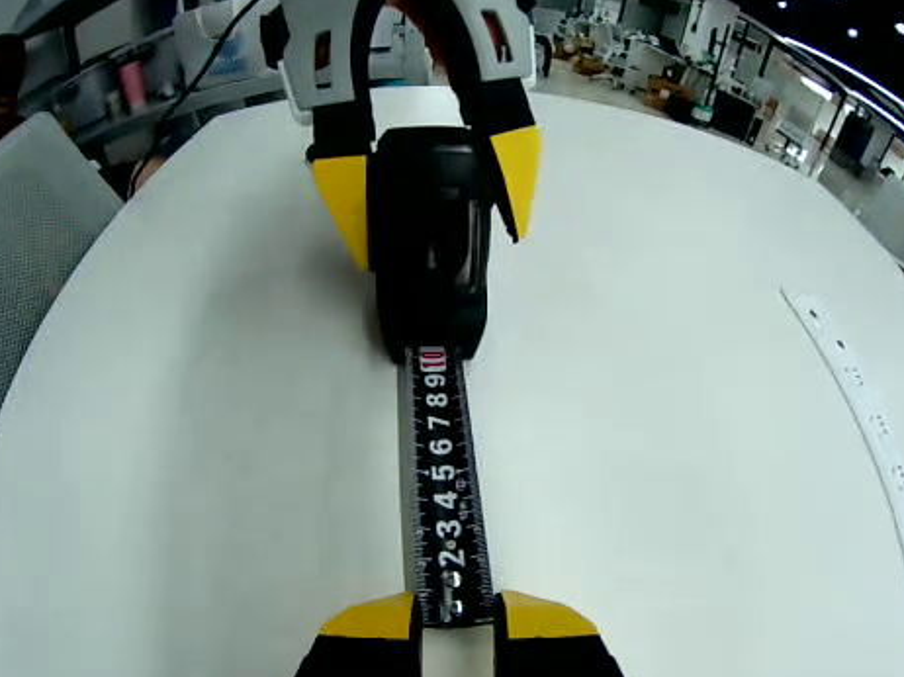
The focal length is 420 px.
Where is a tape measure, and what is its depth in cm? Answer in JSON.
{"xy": [452, 587], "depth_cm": 11.7}
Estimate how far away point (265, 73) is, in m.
0.678
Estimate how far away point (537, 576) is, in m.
0.133
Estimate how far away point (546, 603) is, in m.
0.094
